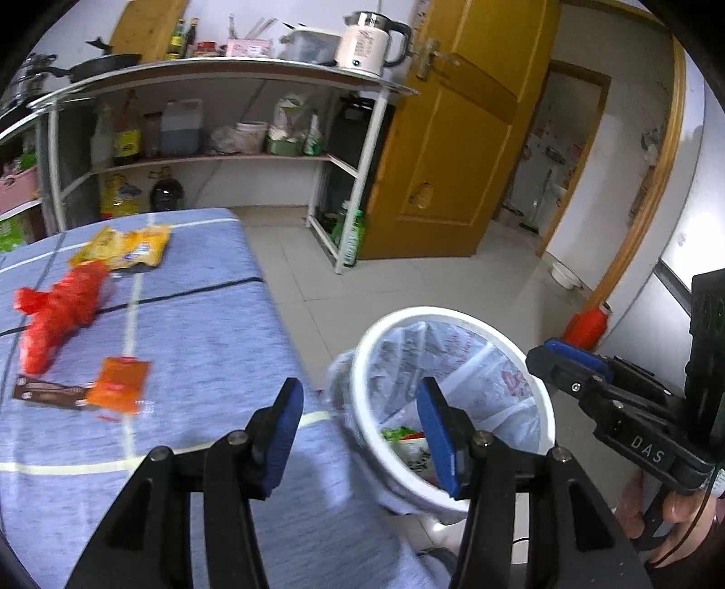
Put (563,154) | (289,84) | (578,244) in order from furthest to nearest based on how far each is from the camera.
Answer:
(563,154)
(578,244)
(289,84)

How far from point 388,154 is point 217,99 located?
0.721 metres

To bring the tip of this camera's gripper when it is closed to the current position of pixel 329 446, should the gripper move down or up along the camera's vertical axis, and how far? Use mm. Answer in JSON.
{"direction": "down", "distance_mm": 53}

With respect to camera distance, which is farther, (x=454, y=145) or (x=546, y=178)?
(x=546, y=178)

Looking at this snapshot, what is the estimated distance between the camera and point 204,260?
27.5cm

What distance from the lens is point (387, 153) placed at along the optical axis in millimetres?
893

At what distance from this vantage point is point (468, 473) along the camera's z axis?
65 millimetres

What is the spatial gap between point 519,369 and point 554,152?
3.639 metres

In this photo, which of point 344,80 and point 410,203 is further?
point 410,203

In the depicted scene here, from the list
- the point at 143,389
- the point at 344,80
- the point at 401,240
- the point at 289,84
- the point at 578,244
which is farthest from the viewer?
the point at 578,244

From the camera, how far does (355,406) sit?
21.7 cm

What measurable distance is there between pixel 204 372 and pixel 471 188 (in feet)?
4.472

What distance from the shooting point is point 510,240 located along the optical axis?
2193 millimetres

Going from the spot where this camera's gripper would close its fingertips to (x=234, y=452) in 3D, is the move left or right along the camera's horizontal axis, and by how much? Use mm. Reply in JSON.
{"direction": "left", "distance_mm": 35}

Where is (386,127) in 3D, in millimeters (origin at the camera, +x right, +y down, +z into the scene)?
(104, -689, 883)

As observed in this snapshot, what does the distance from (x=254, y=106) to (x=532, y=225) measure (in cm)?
338.0

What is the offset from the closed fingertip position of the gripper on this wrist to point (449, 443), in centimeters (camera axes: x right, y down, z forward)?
(2.8, 0.6, -5.5)

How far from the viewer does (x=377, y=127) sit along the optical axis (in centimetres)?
72.0

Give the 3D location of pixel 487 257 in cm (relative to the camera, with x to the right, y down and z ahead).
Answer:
(84.2, -35.1, 165.6)

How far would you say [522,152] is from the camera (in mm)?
2204

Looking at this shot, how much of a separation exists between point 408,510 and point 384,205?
104.1 centimetres

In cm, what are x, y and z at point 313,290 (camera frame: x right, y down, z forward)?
(-15.7, -7.1, 96.5)

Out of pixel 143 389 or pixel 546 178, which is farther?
pixel 546 178

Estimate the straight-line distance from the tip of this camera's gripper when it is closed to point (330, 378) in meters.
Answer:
0.222

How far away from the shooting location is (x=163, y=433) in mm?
135

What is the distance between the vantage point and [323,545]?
0.114 meters

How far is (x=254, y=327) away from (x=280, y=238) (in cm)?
103.3
